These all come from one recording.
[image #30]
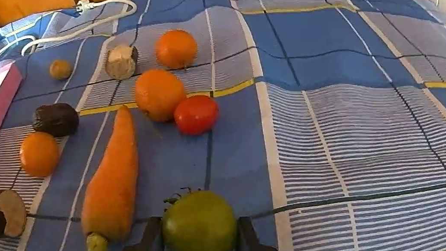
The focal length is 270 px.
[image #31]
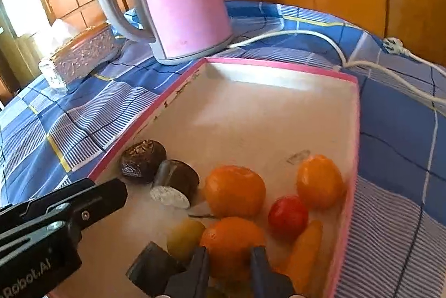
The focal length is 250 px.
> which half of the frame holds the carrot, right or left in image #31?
Right.
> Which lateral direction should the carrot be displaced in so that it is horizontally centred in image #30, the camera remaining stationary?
Right.
